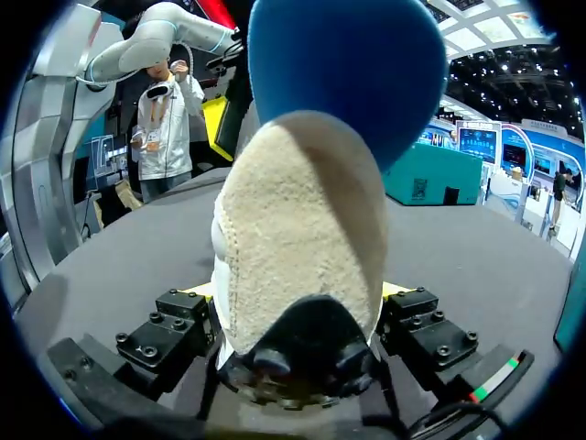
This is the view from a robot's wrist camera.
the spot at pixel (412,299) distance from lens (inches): 2.7
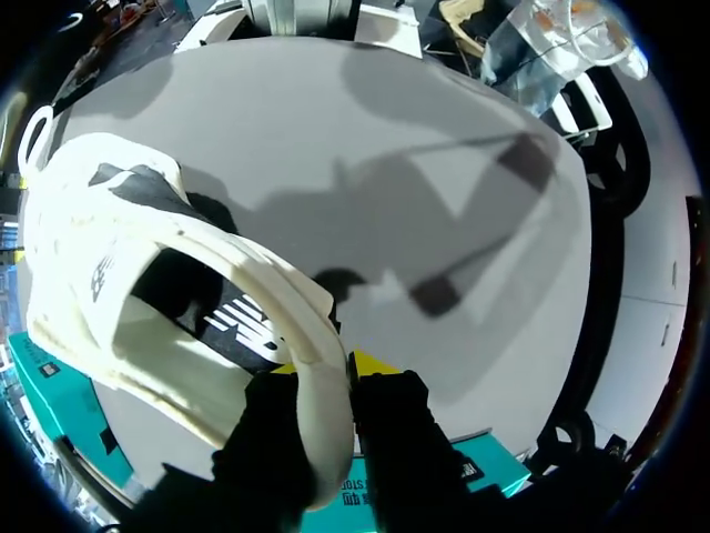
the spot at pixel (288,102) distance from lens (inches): 9.1
